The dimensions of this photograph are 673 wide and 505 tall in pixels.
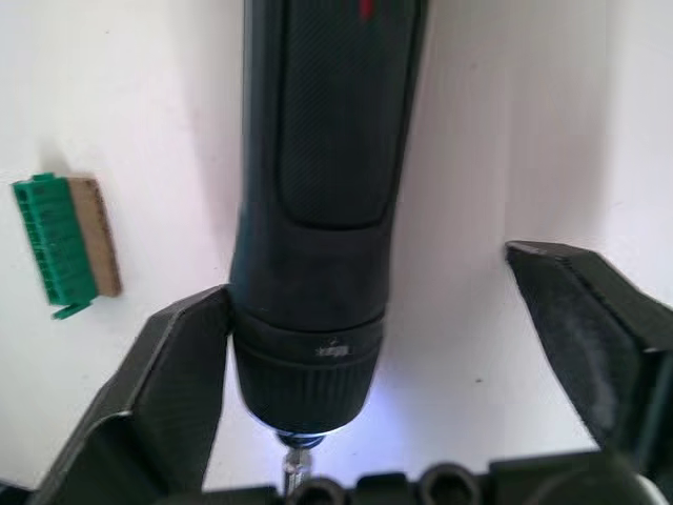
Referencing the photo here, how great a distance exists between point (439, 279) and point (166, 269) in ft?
0.272

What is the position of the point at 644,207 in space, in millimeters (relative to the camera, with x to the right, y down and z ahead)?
(69, -9, 92)

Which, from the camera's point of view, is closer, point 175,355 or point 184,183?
point 175,355

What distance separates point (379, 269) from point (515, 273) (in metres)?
0.037

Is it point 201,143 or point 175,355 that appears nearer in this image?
point 175,355

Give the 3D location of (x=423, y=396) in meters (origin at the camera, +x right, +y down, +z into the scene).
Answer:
(0.024, 0.041, 0.114)

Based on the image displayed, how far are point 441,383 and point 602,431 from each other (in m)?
0.044

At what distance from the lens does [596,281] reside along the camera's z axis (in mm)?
71

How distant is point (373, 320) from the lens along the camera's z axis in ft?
0.297

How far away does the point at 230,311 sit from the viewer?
0.328 ft

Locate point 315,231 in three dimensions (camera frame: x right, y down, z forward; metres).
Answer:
(-0.004, -0.003, 0.080)

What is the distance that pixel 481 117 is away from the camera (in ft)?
0.298

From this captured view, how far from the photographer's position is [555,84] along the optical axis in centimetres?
8.7

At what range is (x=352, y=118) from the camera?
71 mm

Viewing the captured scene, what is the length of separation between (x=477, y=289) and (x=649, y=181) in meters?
0.044

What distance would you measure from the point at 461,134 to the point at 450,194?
1.4cm

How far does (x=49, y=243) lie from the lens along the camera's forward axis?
0.131 m

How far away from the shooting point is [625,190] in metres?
0.092

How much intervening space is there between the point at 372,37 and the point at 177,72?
62 millimetres

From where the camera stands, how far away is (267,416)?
3.90 inches

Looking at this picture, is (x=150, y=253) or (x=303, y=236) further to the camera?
(x=150, y=253)
